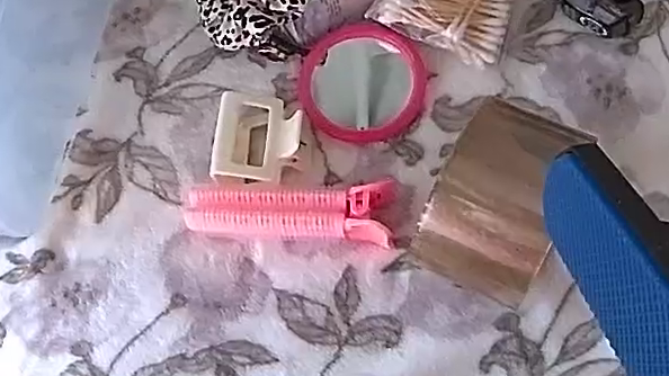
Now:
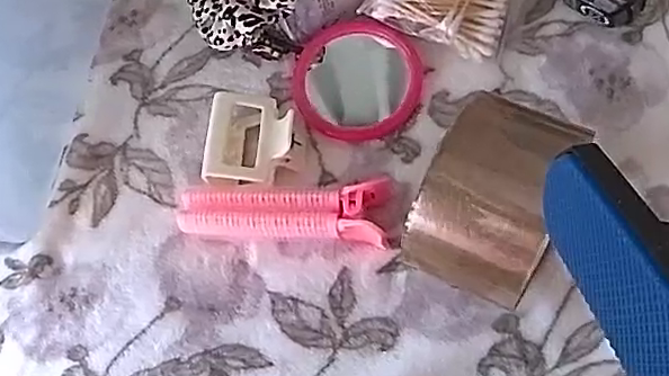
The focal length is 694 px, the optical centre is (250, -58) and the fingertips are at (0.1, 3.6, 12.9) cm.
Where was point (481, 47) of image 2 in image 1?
[484, 54]
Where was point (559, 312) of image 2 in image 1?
[558, 311]
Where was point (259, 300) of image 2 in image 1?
[265, 297]
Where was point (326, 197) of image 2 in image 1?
[332, 197]
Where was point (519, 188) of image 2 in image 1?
[522, 189]
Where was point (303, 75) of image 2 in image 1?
[308, 77]
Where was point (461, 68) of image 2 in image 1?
[463, 74]
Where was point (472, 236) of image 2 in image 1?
[480, 237]
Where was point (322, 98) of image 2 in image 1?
[327, 100]
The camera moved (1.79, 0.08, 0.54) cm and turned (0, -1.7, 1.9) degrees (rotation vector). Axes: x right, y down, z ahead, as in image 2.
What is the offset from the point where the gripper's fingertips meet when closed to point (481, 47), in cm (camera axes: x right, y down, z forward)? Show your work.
Match in image 1: (484, 54)
Lens distortion: small
Without the rotation = (484, 54) rotated by (0, 1.7, -1.9) degrees = (511, 47)
Disparity in x = 511 - 481 = 30 px
Pixels from centre = 511 - 250 = 261 px
Depth = (focal length × move right - pixels from centre × move ahead) / disparity = (694 × 1.79 - 261 × 0.54) / 30 = (1242.26 - 140.94) / 30 = 1101.32 / 30 = 36.7 cm
Right of the camera ≈ 12.8 cm
Down from the camera ≈ 5.9 cm
Offset = (right, down, depth) - fingertips = (12.8, 5.9, 36.7) - (0.1, 3.6, 12.9) = (12.7, 2.3, 23.8) cm
Would the fingertips close on that exact spot? no
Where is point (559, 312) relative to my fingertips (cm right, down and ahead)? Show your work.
Match in image 1: (558, 311)
Lens distortion: too large to triangulate
Estimated depth ≈ 26.0 cm
Right of the camera ≈ 14.0 cm
Down from the camera ≈ 16.8 cm
Offset = (right, down, depth) - fingertips = (14.0, 16.8, 26.0) - (0.1, 3.6, 12.9) = (13.9, 13.2, 13.1) cm
Would the fingertips close on that exact spot? no
